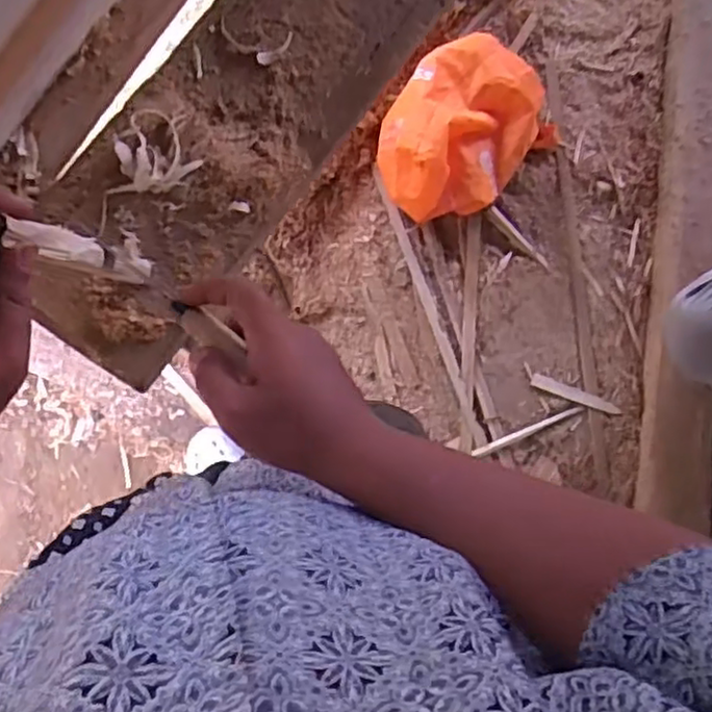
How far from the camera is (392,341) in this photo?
1.35 meters

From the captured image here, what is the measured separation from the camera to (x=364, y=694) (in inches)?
9.26

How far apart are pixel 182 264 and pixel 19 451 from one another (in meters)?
1.03

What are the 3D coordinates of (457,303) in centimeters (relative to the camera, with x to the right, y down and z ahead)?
(19.3, -10.0, 138.6)

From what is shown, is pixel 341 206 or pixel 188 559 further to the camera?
pixel 341 206

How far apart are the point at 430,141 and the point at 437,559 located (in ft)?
3.46

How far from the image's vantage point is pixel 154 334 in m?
0.56

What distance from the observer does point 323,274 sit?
1.33 metres

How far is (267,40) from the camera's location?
2.063 feet

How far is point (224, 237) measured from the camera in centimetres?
58.0

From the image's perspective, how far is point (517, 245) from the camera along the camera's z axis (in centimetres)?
144.7

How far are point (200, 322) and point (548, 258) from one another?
1.12 metres

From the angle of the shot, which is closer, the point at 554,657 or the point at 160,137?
the point at 554,657

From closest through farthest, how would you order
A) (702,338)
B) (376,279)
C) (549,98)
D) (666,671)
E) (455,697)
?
(455,697)
(666,671)
(702,338)
(376,279)
(549,98)

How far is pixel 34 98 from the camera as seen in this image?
58.4 cm

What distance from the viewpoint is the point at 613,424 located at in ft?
4.50

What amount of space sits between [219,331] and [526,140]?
1.12 meters

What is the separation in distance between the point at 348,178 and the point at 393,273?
198 millimetres

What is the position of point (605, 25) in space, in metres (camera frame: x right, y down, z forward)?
(0.531, -0.704, 1.554)

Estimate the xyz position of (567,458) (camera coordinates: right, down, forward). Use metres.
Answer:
(0.391, 0.189, 1.348)

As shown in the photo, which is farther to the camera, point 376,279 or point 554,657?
point 376,279

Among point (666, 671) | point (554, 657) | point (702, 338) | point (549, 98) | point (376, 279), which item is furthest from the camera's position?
point (549, 98)

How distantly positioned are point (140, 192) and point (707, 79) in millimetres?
1368
